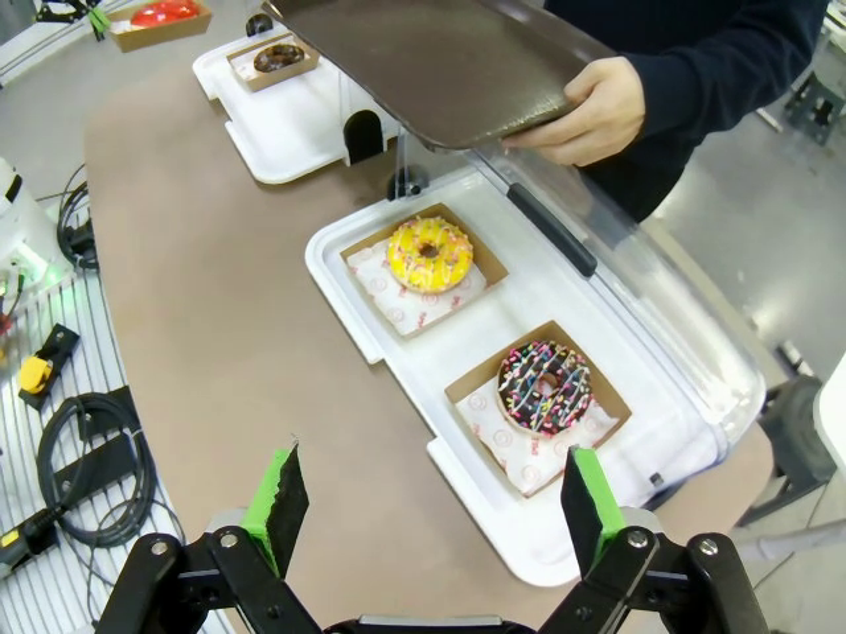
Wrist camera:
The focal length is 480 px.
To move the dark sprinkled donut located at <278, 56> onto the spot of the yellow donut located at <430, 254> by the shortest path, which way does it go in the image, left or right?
Right.
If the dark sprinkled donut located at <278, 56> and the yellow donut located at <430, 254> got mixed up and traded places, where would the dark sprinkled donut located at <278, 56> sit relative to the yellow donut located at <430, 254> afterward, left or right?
Right.
